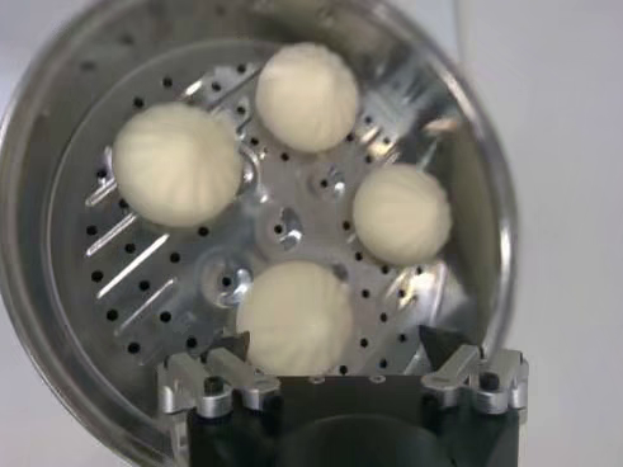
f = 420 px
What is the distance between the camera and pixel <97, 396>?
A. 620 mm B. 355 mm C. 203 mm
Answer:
C
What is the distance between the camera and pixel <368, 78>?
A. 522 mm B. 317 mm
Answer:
B
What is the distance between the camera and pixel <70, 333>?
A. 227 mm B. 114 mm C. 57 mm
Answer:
A
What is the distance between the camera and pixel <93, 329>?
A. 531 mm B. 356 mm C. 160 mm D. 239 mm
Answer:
D
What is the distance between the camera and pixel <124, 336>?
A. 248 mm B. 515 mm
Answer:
A
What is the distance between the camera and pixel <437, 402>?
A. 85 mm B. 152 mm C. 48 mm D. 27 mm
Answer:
B
